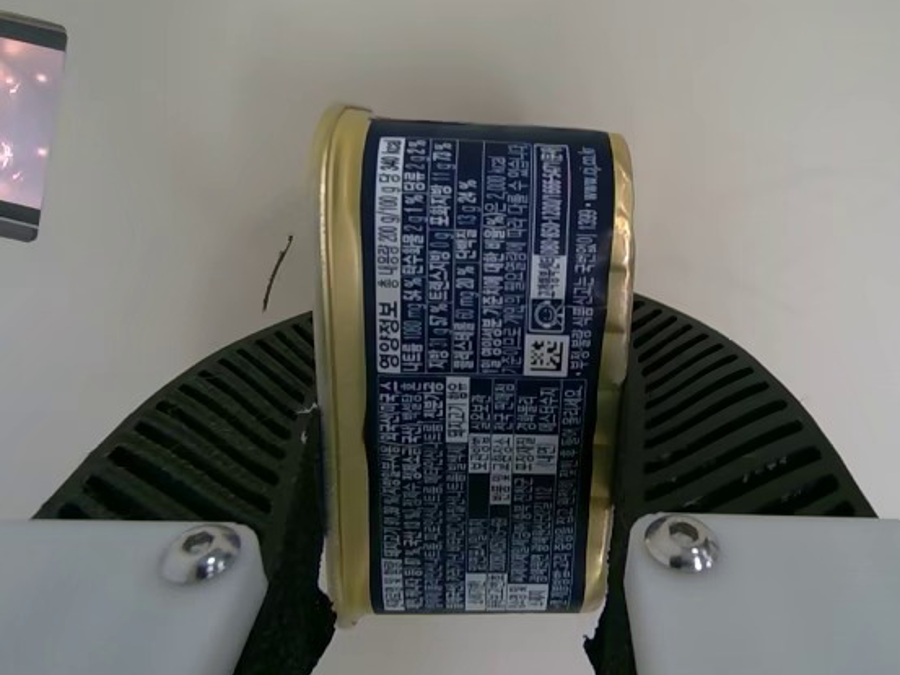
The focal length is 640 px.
Input: How wide should I open the fingers to get around the can? A rough figure will do. Reply in plain English.
Output: The can: about 5 cm.
Input: What is the length of the can at its widest or tallest, whichever is longer? A rough figure will do. Reply in plain English.
Output: Roughly 8 cm at its longest.
Input: Find the depth of the can. A rough figure will do. Reply in plain English.
Output: Roughly 10 cm from the viewpoint.
